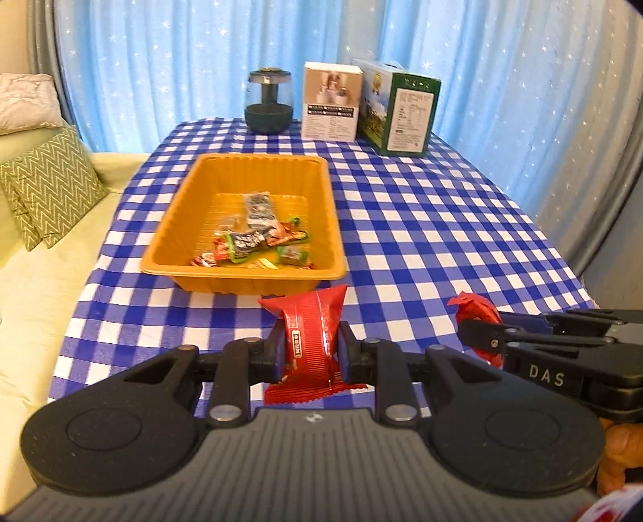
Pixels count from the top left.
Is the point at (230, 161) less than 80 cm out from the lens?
Yes

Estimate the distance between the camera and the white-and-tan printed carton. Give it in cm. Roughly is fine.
64 cm

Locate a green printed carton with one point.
(398, 115)

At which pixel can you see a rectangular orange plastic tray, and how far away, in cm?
(181, 225), 36 cm

